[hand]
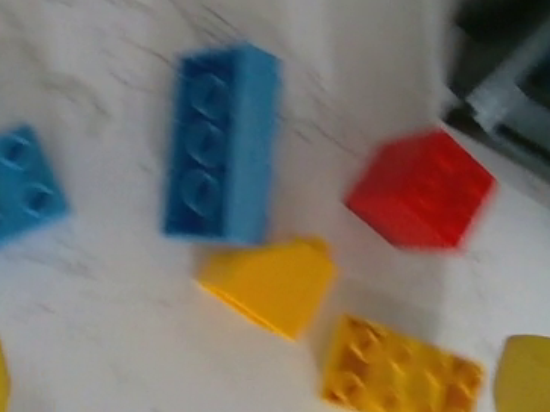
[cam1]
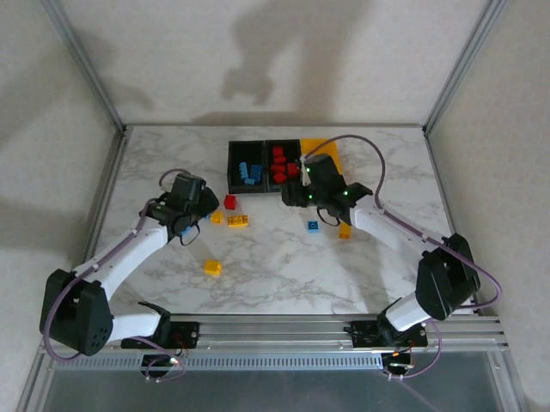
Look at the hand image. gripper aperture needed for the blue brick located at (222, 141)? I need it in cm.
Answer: Somewhere near 3.6 centimeters.
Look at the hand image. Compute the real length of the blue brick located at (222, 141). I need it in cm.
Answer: around 6.2 centimeters
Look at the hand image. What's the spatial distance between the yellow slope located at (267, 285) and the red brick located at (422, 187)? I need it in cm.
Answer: ~6.1 centimeters
